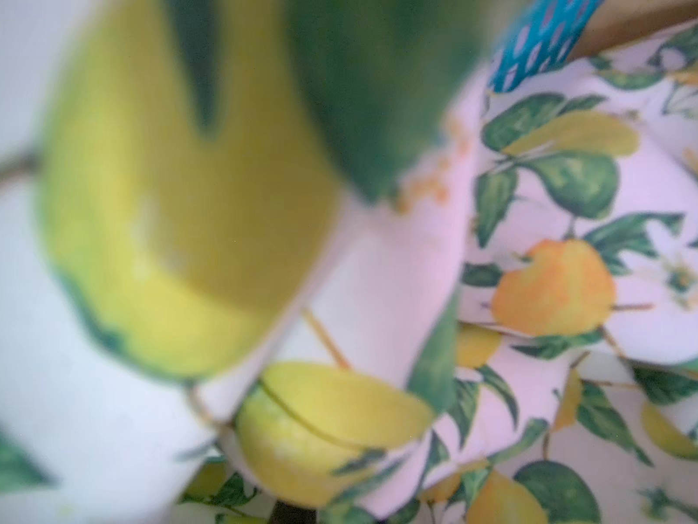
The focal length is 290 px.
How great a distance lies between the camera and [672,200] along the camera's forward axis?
0.070 meters

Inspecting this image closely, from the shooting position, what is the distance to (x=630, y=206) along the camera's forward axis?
0.233 ft

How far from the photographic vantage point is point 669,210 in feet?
0.229

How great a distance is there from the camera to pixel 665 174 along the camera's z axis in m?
0.072

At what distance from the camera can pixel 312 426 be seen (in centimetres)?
5.2

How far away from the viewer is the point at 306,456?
0.053 meters

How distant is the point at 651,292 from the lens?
0.070m

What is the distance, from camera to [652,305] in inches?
2.79
